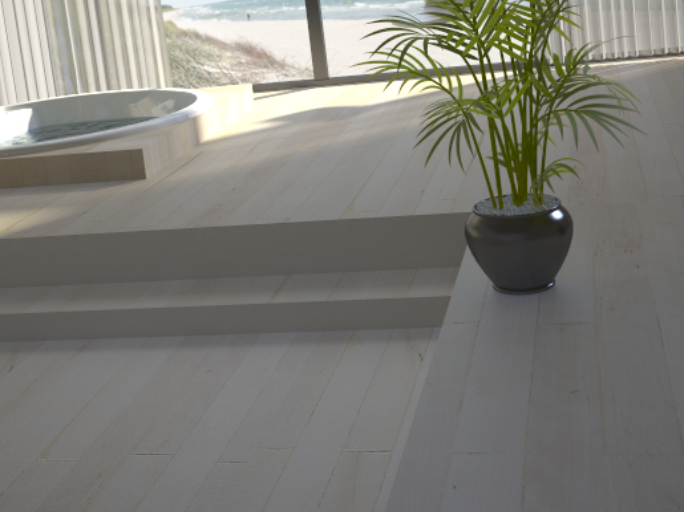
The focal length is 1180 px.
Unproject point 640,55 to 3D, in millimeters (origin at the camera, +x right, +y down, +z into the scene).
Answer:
(1602, -1077, 6276)

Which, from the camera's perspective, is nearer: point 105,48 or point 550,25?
point 550,25

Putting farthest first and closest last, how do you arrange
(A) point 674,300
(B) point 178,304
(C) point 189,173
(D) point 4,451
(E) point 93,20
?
(E) point 93,20 → (C) point 189,173 → (B) point 178,304 → (D) point 4,451 → (A) point 674,300

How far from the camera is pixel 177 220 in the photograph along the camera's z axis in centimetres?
395

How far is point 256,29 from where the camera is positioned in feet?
54.2

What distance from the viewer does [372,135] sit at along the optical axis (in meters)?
5.03

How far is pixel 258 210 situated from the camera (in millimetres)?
3967

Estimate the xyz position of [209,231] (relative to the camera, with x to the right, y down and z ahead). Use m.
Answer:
(-0.43, -0.08, 3.82)

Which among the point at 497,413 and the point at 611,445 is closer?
the point at 611,445

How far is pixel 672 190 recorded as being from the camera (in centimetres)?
362

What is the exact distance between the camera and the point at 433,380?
2.42m

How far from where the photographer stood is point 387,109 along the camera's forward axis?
565 centimetres

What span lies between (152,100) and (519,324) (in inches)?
152

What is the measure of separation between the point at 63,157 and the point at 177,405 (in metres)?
1.91

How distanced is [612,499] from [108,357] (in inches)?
77.9

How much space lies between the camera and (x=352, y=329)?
3.53 meters

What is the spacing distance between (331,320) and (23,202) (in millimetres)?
1605

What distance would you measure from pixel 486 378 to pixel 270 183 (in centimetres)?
208

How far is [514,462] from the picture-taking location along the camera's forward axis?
6.72 feet

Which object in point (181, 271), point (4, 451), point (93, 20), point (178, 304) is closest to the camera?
point (4, 451)

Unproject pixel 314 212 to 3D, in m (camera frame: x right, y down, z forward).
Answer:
(-0.09, -0.14, 3.85)

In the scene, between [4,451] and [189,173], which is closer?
[4,451]

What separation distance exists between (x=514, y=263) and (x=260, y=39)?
1422 centimetres
